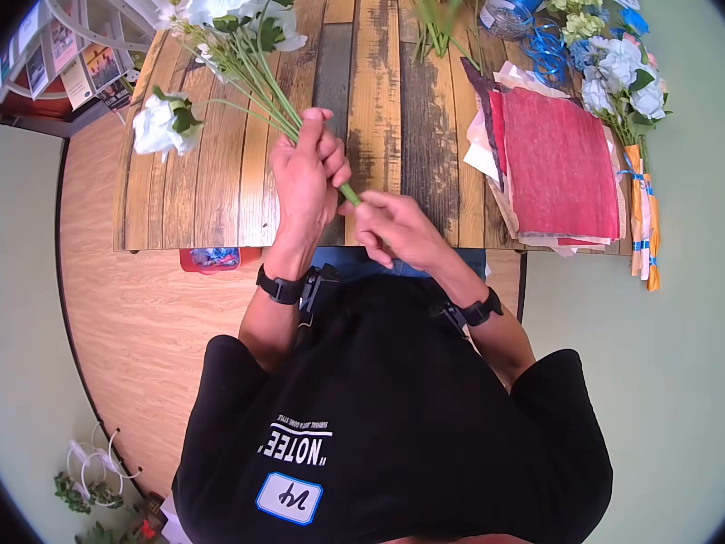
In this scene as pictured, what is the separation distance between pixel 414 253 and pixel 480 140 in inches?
8.80

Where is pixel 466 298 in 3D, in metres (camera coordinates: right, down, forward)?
(0.140, 0.035, 0.357)

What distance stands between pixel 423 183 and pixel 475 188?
8.1 centimetres

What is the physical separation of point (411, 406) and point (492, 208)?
30.8 centimetres

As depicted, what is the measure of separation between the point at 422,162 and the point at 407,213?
120 mm

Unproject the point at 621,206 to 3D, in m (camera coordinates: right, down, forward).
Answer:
(0.505, -0.128, 0.360)

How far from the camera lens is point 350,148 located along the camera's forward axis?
0.380 meters

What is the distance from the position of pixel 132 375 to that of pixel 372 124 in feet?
6.289

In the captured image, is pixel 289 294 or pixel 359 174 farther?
pixel 359 174

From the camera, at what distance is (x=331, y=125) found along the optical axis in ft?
1.211

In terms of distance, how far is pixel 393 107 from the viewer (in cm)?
37.1

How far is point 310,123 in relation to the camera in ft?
0.812

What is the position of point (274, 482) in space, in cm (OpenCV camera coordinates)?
(-6.7, 15.6, 15.7)

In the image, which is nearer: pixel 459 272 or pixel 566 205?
pixel 459 272

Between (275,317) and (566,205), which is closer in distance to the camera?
(275,317)

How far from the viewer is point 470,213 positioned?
38.8 cm

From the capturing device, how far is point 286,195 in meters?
0.260

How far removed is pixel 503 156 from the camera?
363 mm

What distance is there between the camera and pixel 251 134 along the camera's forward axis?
0.378 m

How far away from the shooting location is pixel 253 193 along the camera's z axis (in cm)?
38.7

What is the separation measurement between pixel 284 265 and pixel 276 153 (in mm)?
121
